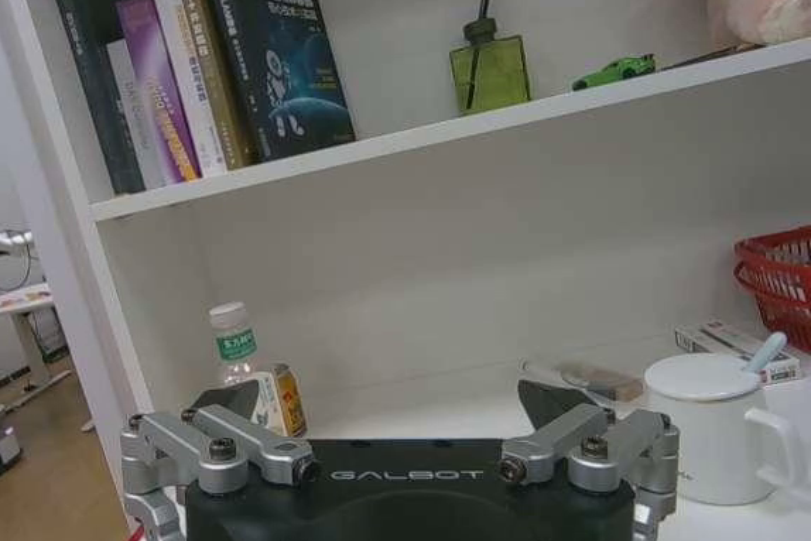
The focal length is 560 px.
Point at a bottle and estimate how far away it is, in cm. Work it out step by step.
Location: (489, 68)
Endpoints: (452, 70), (524, 58)
Apparent size = sqrt((524 - 452)^2 + (70 - 58)^2) = 73 px
Physical size: about 8.7 cm
Distance = focal length * physical size / apparent size = 560 * 8.7 / 73 = 66.7 cm
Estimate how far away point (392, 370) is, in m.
0.809
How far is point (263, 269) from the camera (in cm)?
79.7
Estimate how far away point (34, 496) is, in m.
2.316
